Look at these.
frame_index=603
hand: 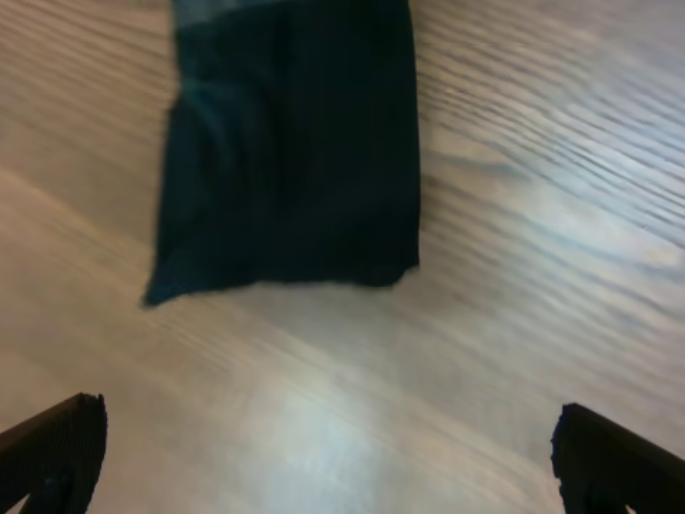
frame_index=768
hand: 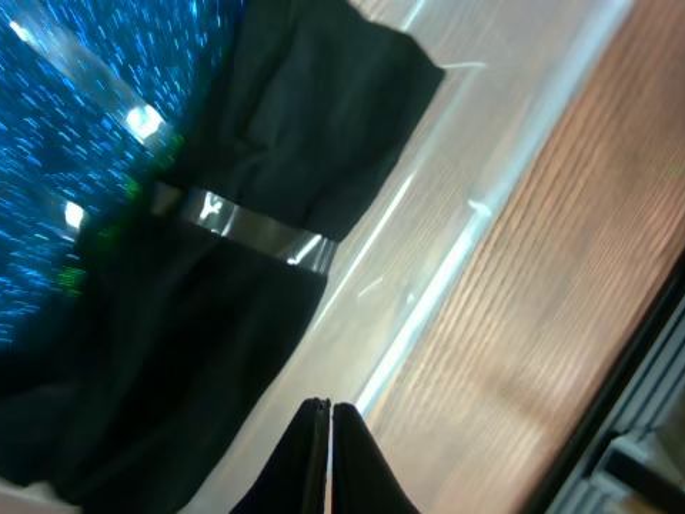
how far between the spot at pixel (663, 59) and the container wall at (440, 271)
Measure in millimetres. 222mm.
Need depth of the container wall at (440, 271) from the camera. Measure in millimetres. 297mm.
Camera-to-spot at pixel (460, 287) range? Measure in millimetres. 305mm.
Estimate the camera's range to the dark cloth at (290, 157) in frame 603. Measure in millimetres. 205mm.
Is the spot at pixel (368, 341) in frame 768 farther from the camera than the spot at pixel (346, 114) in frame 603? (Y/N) Y.
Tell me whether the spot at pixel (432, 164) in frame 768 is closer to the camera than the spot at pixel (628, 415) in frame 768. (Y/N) Y.
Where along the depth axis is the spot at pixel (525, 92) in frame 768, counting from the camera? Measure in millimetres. 292mm.
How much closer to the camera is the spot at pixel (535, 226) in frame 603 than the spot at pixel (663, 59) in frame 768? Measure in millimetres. 122mm.
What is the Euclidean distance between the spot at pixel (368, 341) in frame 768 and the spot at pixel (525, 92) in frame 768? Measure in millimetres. 184mm.
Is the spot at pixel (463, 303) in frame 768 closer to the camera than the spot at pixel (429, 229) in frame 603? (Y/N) N.
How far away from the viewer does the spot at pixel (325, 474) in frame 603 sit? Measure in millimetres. 260mm.
